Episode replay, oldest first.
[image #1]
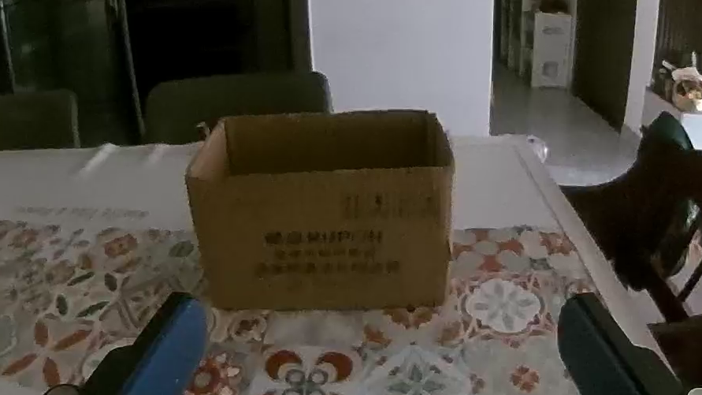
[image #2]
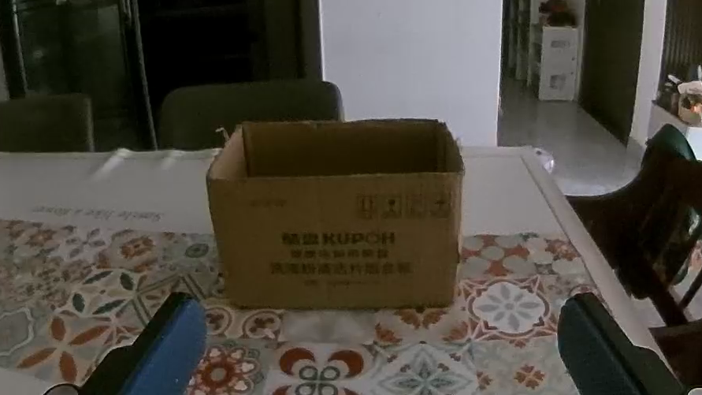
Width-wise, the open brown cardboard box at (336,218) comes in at 227 millimeters.
